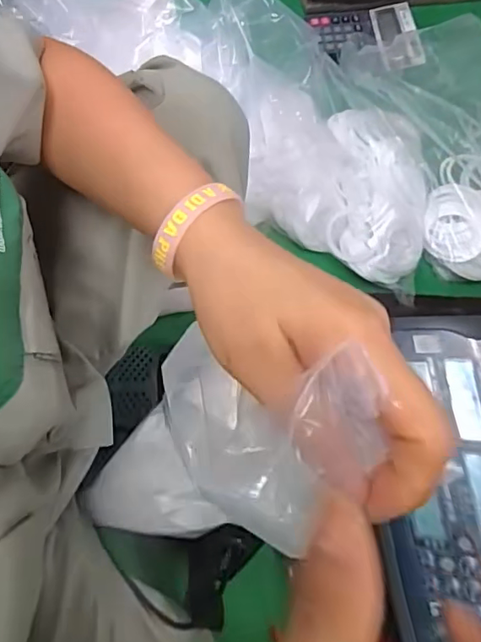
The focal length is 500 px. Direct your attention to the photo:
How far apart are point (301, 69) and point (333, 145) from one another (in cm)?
11.9

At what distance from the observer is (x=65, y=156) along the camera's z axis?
28.2cm

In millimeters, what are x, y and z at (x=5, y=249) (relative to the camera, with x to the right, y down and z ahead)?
(-117, -35, 233)

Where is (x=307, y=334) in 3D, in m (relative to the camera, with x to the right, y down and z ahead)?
(0.021, -0.001, 0.202)

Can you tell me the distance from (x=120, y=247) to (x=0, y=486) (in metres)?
0.17

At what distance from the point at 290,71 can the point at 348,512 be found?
0.60 meters

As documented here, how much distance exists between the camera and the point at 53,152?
287 mm

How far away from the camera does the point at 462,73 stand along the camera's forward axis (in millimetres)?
719

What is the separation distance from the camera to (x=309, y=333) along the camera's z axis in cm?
20.2

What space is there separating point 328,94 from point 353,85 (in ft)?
0.12

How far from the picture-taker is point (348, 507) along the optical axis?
175 mm

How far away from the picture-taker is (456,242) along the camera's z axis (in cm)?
75.1

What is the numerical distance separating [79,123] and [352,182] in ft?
1.70

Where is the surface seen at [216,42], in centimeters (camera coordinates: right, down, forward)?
(-2.6, -35.9, 57.8)

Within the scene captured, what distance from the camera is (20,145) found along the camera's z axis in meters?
0.27

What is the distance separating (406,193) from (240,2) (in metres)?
0.35

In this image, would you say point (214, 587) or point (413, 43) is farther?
point (413, 43)

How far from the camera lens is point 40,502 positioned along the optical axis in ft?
1.00

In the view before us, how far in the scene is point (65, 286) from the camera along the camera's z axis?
0.39 meters
